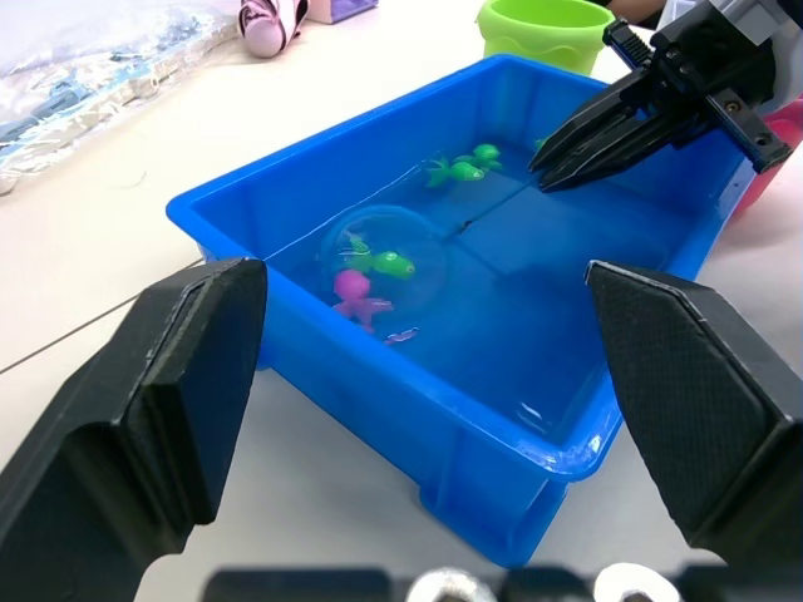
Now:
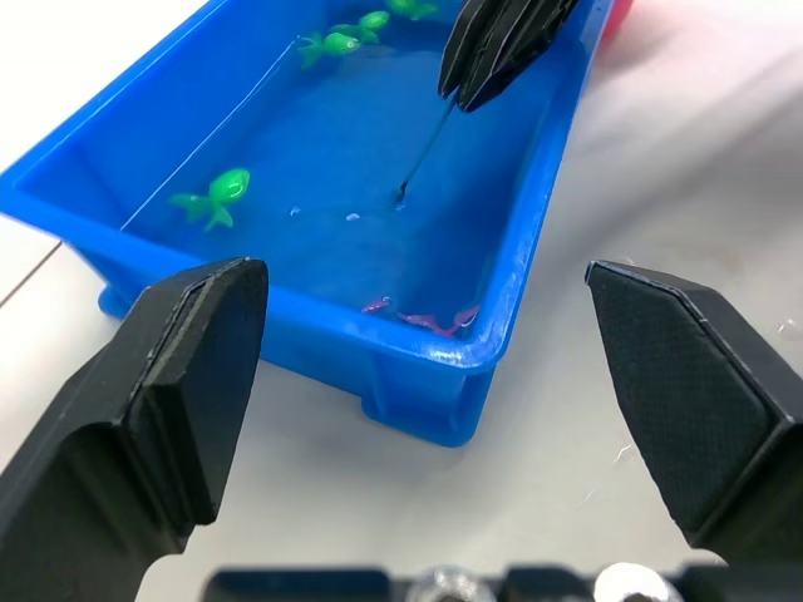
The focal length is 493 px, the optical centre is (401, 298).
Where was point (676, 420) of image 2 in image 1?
on the gripper
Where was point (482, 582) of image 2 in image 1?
on the gripper
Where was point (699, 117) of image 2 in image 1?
out of view
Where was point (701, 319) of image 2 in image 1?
on the gripper
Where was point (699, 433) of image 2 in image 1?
on the gripper
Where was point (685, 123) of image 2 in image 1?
out of view
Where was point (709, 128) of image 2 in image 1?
out of view
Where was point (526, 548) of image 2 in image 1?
out of view
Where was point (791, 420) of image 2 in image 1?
on the gripper
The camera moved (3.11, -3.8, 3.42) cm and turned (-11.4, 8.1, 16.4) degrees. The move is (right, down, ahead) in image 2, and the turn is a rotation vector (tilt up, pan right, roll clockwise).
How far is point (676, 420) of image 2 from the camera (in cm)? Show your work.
In image 1: it moves with the camera, so can't triangulate
Depth by eye ≈ 7.1 cm
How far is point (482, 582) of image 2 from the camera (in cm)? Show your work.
In image 1: it moves with the camera, so can't triangulate
Depth by eye ≈ 5.2 cm
